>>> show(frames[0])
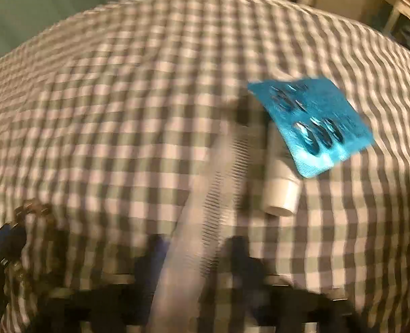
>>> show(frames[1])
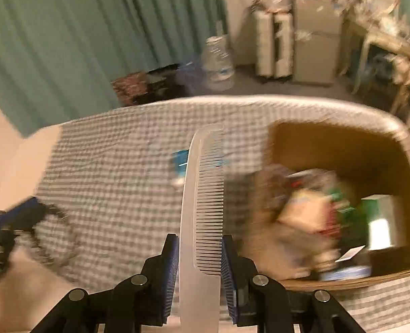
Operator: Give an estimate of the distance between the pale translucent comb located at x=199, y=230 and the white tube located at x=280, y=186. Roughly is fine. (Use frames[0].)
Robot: 5 cm
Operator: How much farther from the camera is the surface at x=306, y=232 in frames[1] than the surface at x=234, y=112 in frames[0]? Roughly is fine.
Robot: 9 cm
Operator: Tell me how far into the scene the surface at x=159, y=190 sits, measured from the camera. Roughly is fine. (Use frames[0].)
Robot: 13 cm
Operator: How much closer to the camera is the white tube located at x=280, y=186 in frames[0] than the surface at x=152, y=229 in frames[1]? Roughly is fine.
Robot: 28 cm
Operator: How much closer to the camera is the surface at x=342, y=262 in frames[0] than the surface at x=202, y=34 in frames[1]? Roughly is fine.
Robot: 165 cm
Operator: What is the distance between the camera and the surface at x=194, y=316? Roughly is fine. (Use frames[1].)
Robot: 10 cm
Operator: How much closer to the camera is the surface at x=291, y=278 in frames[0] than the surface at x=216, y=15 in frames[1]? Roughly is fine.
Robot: 147 cm
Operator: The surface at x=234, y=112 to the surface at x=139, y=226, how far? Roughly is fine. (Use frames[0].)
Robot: 10 cm
